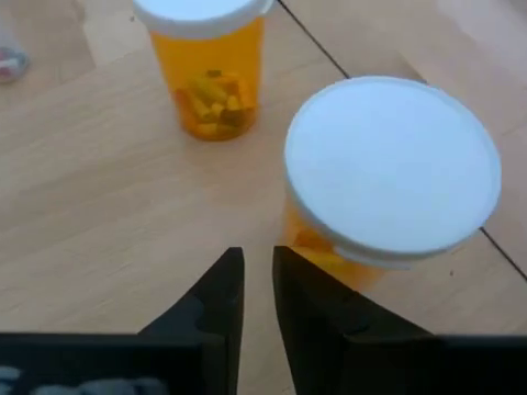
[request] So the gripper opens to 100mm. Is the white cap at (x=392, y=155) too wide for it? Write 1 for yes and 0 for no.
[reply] 0
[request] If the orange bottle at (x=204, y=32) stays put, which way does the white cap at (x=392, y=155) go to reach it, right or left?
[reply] left
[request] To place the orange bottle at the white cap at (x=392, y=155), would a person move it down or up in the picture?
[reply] down
